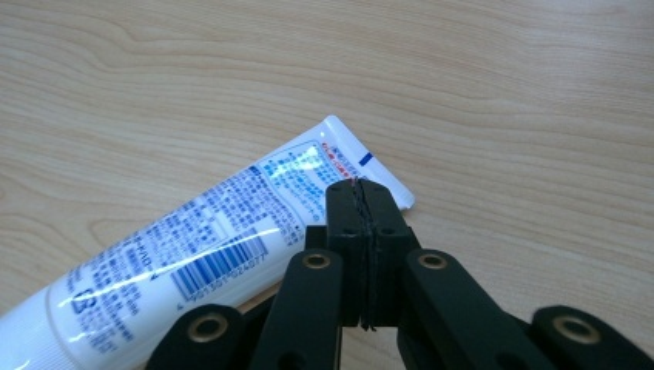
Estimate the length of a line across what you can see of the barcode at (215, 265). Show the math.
Physical span: about 3.2 cm
Opposite edges: (177, 288), (260, 241)
Span in pixels = sqrt((260 - 177)^2 + (288 - 241)^2) = 95 px
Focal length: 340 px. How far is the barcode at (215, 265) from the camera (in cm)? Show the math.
Distance = focal length * physical span / span in pixels = 340 * 3.2 / 95 = 11.5 cm
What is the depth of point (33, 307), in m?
0.107
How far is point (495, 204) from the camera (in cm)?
15.1
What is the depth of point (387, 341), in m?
0.127
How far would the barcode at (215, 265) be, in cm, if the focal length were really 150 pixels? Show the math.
Distance = focal length * physical span / span in pixels = 150 * 3.2 / 95 = 5.1 cm
